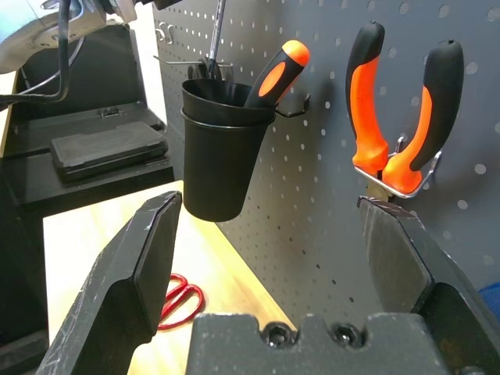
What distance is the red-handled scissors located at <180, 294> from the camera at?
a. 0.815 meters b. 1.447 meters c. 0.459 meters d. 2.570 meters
c
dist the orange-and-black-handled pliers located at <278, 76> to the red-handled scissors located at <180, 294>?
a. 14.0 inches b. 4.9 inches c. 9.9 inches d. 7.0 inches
a
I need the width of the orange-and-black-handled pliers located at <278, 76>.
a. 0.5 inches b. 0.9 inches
b
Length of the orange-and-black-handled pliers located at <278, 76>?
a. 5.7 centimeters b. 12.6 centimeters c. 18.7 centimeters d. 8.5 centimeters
a
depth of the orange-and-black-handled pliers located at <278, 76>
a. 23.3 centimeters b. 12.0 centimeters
a
